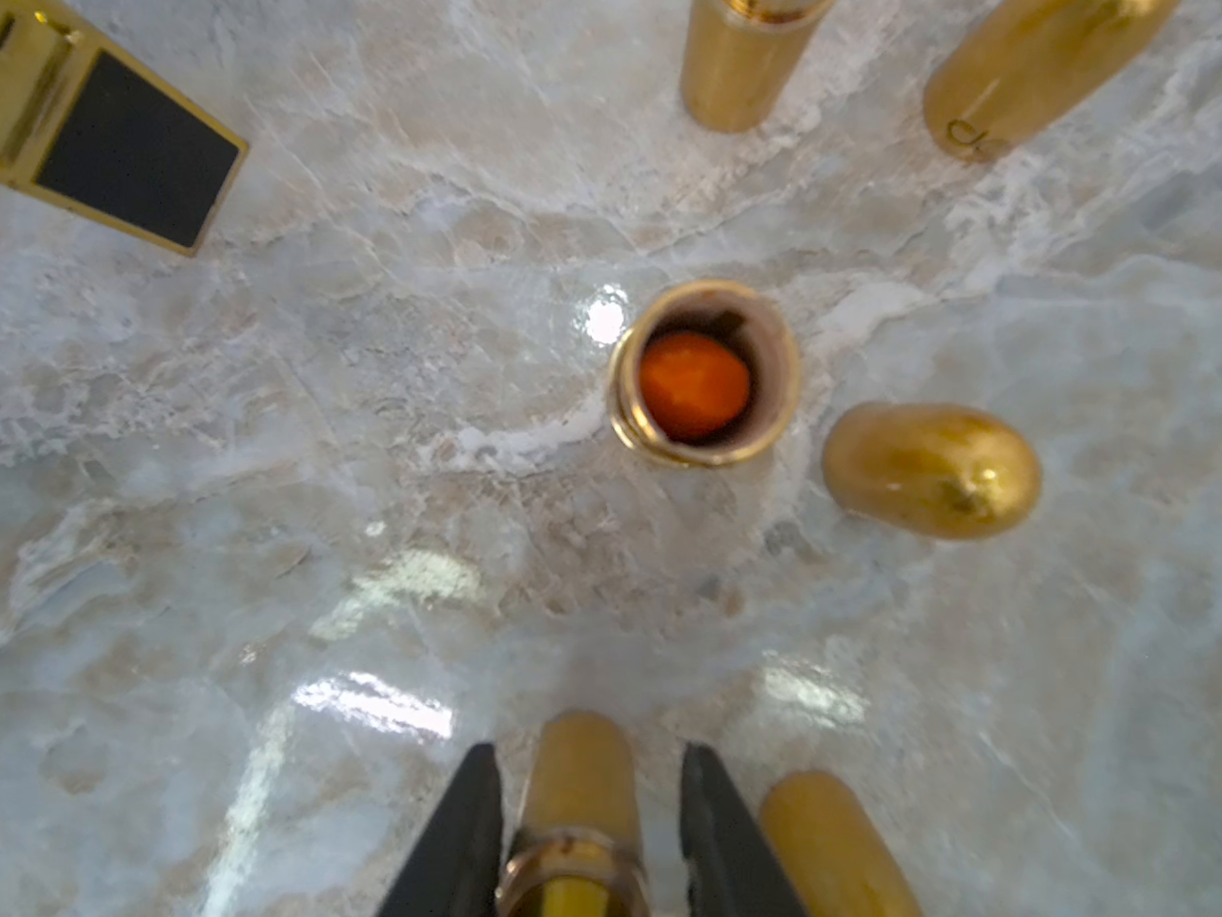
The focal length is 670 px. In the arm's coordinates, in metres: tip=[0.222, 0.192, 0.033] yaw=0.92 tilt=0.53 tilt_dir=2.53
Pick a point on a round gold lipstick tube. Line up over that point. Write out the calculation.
Round gold lipstick tube: pixel (574, 854)
Where the gripper would land: (604, 779)
Gap right in the image ≈ -0.003 m
Gap up in the image ≈ 0.001 m
Image right, in the arm's axes = (cos(yaw), sin(yaw)) = (cos(0.92), sin(0.92)) = (0.606, 0.796)
Image up, in the arm's axes = (-sin(yaw), cos(yaw)) = (-0.796, 0.606)
Move = gap right × image right + gap up × image up = -0.003 × (0.606, 0.796) + 0.001 × (-0.796, 0.606) = (-0.003, -0.002) m
Goal = tip + move = (0.222, 0.192) + (-0.003, -0.002) = (0.219, 0.190) m
Distance to move = √((-0.003)² + (-0.002)²) = 0.004 m
Lined up already (within 0.02 m)? 0.004 < 0.02, so yes
